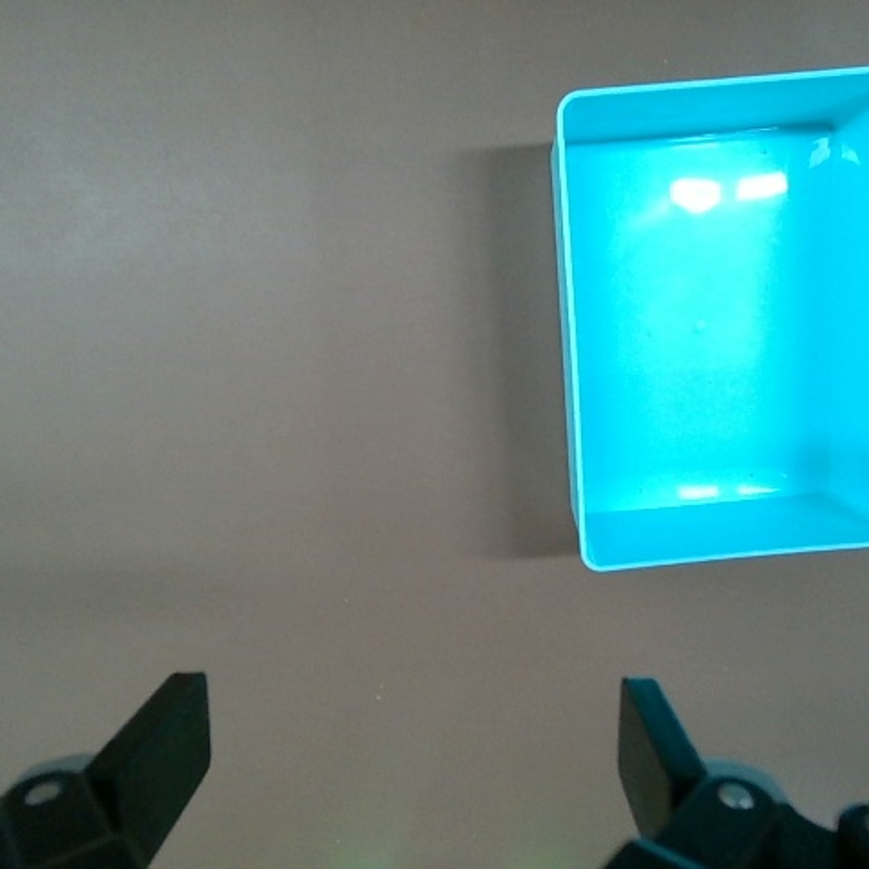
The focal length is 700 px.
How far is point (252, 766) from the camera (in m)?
0.637
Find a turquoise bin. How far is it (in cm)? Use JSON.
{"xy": [743, 218], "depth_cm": 54.9}
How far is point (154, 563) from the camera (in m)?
0.597
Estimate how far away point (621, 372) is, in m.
0.571
